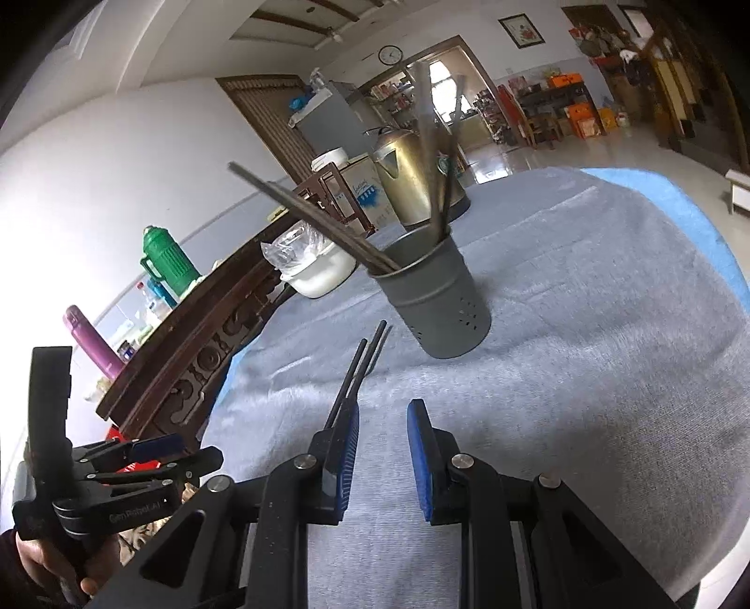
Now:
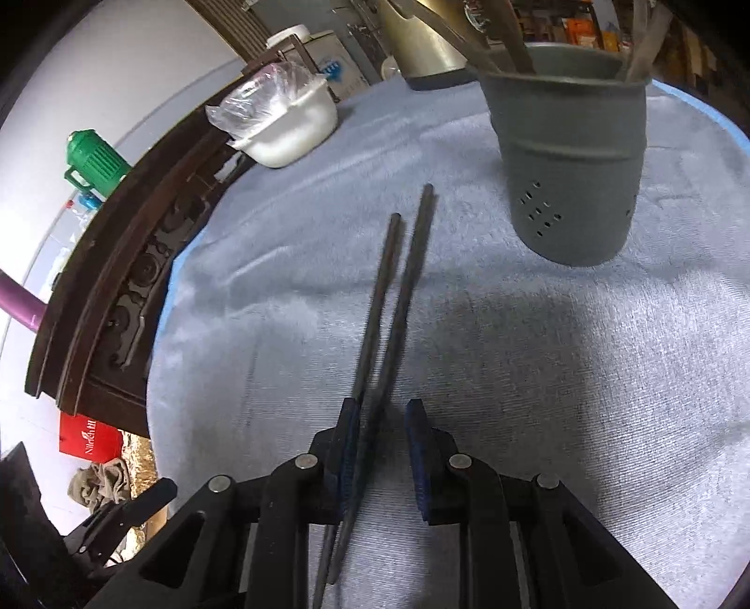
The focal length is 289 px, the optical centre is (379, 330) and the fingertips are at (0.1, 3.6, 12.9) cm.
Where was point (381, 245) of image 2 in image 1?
[353, 356]
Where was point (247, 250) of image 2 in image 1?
[286, 357]
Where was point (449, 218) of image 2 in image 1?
[394, 339]
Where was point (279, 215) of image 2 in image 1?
[309, 336]
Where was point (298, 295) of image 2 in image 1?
[311, 385]
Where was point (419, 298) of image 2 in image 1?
[365, 384]
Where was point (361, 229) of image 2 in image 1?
[348, 348]
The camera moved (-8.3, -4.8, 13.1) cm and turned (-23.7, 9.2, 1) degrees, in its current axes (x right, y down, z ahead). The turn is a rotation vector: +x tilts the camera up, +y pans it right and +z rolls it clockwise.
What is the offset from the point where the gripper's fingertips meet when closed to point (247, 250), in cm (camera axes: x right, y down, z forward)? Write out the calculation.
Same point in image 1: (286, 357)
Lens distortion: too large to triangulate
Depth ≈ 28.9 cm
Right of the camera ≈ -14.7 cm
Down from the camera ≈ -8.9 cm
From the fingertips = (right, down, depth) − fingertips = (-14.7, -8.9, 28.9) − (0.1, 3.6, 12.9) = (-14.8, -12.5, 16.0) cm
Between the fingers? no
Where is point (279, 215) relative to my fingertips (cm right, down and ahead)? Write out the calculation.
Same point in image 1: (309, 336)
Lens distortion: too large to triangulate
Depth ≈ 29.4 cm
Right of the camera ≈ -11.3 cm
Down from the camera ≈ -13.0 cm
From the fingertips = (right, down, depth) − fingertips = (-11.3, -13.0, 29.4) − (0.1, 3.6, 12.9) = (-11.4, -16.6, 16.5) cm
Between the fingers? no
